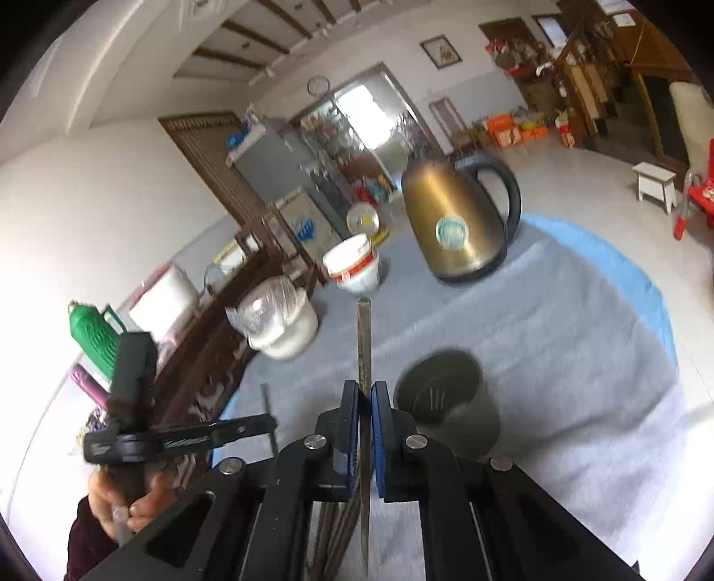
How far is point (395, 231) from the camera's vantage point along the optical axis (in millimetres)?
2716

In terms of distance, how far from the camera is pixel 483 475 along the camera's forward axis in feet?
0.212

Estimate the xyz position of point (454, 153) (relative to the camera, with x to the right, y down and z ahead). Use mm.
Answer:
(1479, -2554, 3626)

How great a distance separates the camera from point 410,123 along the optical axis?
3580 millimetres

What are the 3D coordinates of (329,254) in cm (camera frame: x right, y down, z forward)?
(-7.4, -14.1, 62.6)

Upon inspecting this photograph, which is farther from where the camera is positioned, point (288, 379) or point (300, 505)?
point (288, 379)

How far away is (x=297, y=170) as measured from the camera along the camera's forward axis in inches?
100.64

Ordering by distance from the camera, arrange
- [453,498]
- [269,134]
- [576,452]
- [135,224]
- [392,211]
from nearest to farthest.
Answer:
[453,498], [576,452], [135,224], [269,134], [392,211]

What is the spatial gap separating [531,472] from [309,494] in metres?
0.231

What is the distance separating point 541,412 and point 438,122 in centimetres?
456.7

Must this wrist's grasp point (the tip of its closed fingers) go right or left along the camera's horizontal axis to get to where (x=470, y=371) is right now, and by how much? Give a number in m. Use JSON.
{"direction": "right", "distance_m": 0.091}

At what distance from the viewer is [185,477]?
0.461 meters

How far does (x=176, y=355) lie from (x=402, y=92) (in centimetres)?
455.4

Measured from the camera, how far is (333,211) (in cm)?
279.9

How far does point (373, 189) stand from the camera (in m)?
3.908

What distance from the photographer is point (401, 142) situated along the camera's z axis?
3820mm

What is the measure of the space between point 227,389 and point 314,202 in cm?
241.2

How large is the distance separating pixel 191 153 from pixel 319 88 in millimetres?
2527

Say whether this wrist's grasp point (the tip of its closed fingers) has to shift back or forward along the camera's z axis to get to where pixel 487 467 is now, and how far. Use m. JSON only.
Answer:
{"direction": "back", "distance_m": 0.064}

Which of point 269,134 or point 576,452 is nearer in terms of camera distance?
point 576,452

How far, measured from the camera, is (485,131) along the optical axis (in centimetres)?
309.2

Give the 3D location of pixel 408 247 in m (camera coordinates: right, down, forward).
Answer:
(0.124, -0.179, 0.702)

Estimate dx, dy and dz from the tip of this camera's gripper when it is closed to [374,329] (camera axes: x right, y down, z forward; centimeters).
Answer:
(2.4, -1.1, 38.7)

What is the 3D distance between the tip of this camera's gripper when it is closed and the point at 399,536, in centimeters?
20.8

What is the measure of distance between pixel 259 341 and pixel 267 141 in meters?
2.693

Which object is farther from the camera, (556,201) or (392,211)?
(392,211)

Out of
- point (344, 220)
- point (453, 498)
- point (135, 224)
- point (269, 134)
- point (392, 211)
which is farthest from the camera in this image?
point (392, 211)
